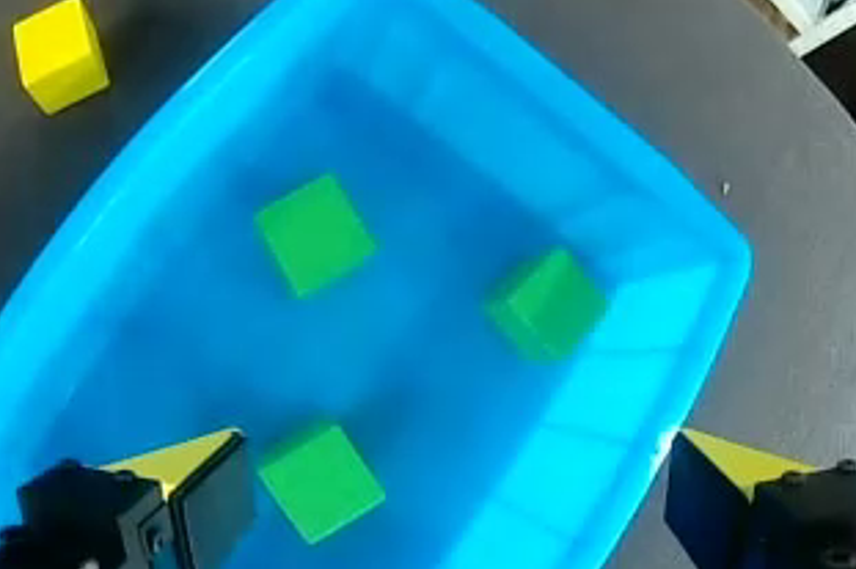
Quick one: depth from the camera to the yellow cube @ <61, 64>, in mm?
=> 162 millimeters
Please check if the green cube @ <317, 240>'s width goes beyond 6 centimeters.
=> no
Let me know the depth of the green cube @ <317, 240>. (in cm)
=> 17.3 centimeters
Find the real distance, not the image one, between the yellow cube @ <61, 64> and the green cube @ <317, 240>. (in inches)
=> 4.7 inches
